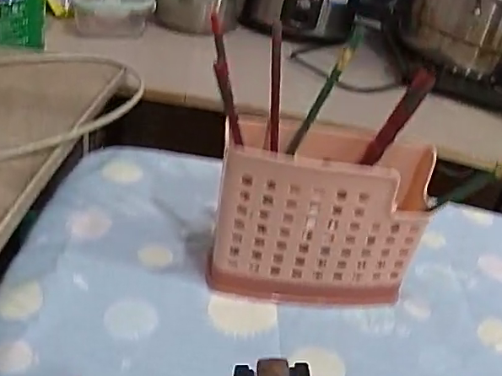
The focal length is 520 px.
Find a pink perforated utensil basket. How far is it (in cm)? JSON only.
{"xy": [318, 228], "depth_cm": 43.3}
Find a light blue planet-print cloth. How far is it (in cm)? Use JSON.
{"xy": [501, 365], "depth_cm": 45.9}
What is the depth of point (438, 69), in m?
0.902
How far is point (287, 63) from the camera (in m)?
0.868
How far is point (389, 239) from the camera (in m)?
0.454
